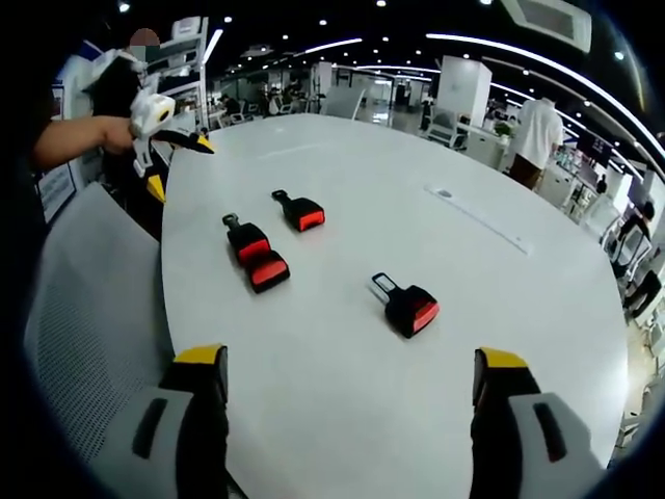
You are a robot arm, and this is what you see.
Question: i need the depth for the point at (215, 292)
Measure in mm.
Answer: 253 mm

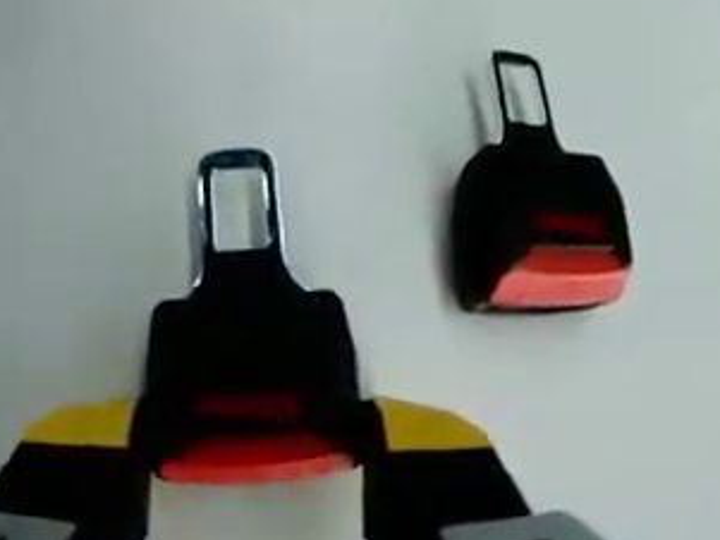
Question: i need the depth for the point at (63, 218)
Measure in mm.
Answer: 133 mm

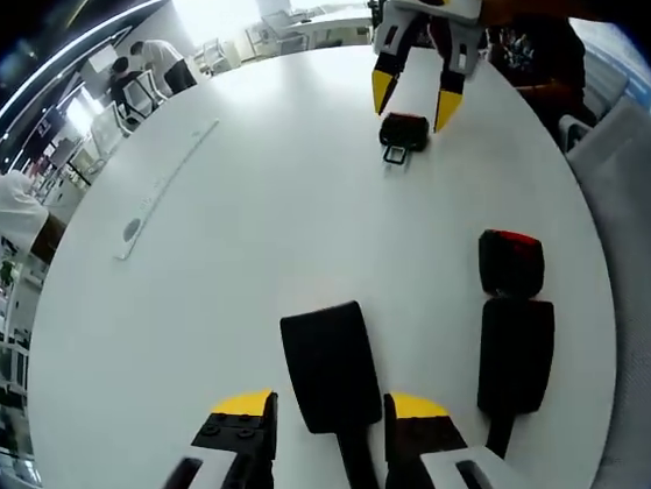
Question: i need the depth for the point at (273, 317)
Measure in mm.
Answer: 170 mm

